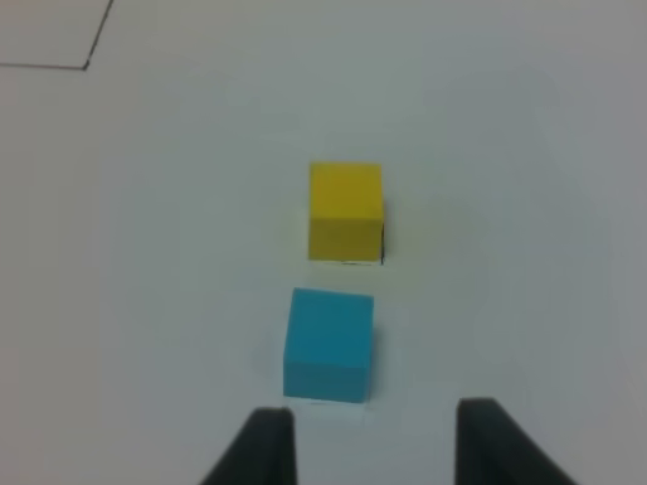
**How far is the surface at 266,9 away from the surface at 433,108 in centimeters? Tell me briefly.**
15.5 cm or so.

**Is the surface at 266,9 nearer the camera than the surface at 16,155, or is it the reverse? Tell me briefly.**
The surface at 16,155, by the look of it.

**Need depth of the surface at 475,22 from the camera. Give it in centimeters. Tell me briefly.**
58.9 cm from the camera.

